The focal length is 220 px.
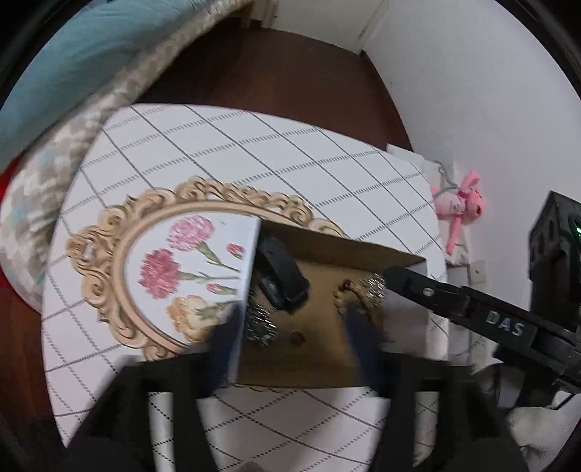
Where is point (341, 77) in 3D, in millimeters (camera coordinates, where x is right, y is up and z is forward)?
(350, 1176, 1190)

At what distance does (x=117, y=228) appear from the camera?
18.3cm

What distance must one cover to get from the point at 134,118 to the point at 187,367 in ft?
1.09

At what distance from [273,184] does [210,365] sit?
212mm

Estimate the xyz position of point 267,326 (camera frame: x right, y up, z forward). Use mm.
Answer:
(-23, -76, 199)

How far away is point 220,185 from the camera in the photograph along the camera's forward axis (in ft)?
0.76

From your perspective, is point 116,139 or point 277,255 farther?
point 116,139

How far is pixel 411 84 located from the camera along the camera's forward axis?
892mm

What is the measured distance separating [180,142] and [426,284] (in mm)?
295

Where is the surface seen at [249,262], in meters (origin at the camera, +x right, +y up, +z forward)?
(-0.028, -0.010, 0.145)

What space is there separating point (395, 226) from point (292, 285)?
197 mm

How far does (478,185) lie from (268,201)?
32.74 inches

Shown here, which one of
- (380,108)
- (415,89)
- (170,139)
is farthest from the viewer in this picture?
(380,108)

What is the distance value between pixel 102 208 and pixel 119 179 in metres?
0.04

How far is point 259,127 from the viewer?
0.27 metres

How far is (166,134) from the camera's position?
9.01 inches

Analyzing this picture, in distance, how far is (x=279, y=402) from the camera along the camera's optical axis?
0.599 ft

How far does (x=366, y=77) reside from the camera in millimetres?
1313

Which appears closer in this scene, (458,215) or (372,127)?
(458,215)

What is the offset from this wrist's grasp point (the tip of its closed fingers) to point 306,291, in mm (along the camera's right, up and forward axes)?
(12, -2, 48)

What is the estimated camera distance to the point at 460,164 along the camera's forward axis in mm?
671

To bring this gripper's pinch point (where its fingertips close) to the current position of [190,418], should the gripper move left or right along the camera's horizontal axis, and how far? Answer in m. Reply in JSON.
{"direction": "left", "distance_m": 0.030}

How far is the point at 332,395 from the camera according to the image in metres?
0.20

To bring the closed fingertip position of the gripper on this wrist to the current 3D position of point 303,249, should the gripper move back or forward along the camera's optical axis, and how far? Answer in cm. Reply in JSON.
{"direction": "forward", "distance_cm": 7.4}

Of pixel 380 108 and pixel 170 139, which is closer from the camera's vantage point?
pixel 170 139

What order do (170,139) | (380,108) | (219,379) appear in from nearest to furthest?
1. (219,379)
2. (170,139)
3. (380,108)

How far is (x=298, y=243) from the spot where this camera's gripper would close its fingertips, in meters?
0.07
